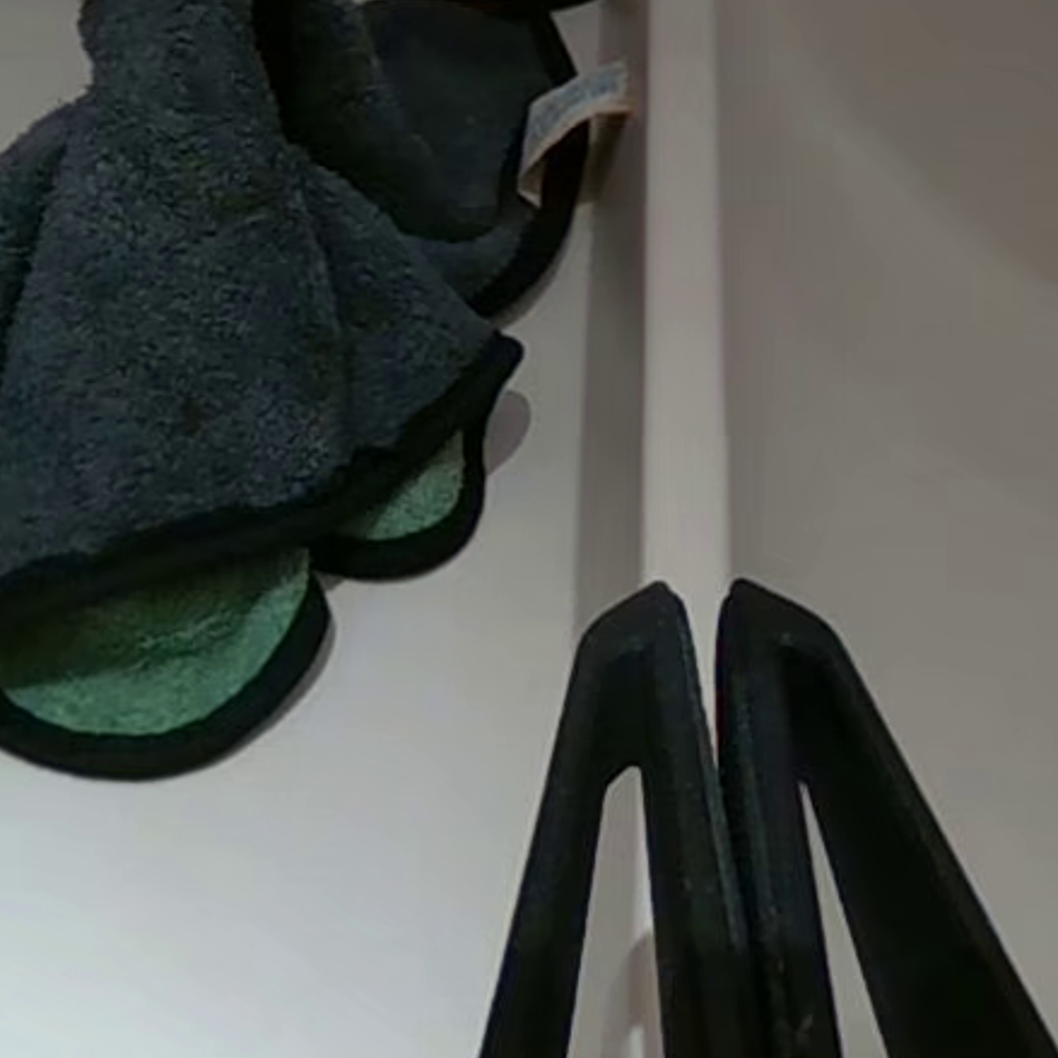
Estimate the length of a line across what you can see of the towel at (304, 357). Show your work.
True span ≈ 11.7 cm
Edges: (15, 145), (481, 488)
Span in the image = √((481 - 15)² + (488 - 145)²) = 579 px
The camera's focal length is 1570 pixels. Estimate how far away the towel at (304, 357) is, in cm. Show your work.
Depth = focal length × true span / span in the image = 1570 × 11.7 / 579 = 31.7 cm
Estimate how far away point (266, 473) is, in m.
0.310
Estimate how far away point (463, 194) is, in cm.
38.7
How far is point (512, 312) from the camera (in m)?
0.390
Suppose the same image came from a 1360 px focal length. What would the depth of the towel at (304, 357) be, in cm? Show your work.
Depth = focal length × true span / span in the image = 1360 × 11.7 / 579 = 27.5 cm
